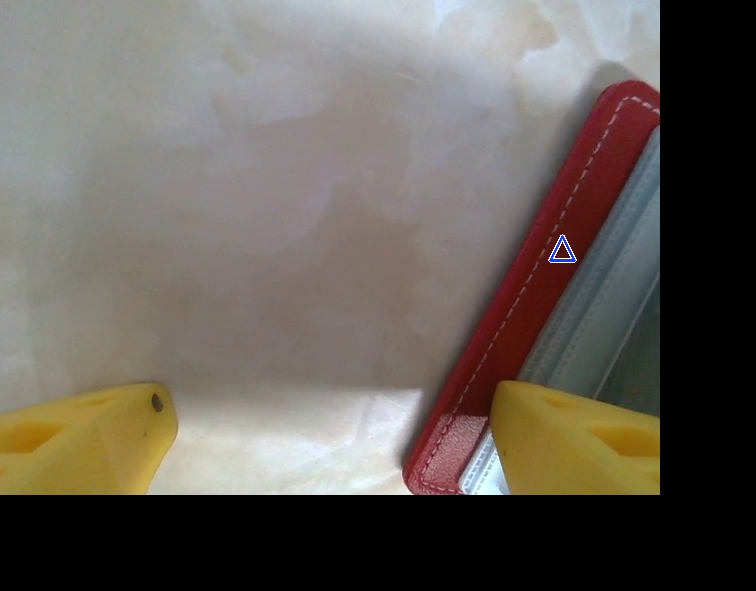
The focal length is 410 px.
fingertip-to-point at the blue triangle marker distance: 6 centimetres
